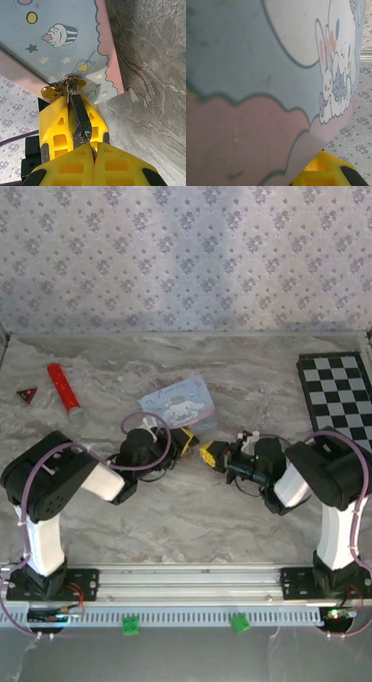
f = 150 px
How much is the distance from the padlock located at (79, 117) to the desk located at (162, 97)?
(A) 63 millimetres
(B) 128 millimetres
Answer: A
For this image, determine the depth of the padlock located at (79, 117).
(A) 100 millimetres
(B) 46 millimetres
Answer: A
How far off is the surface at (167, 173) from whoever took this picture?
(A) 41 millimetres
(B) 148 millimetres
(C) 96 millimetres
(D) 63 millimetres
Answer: B
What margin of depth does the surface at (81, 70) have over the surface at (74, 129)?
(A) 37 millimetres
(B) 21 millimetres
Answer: B
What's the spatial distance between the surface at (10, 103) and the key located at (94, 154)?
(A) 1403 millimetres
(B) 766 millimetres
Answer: B
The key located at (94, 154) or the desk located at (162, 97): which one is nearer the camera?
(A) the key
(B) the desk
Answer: A
